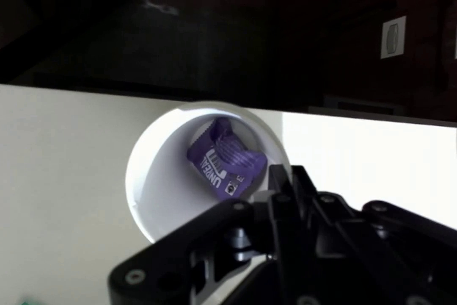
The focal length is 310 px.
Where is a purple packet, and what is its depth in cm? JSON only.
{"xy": [227, 163], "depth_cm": 23.0}
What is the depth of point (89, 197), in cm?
25.8
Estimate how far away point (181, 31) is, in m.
1.178
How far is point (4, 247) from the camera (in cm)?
23.3
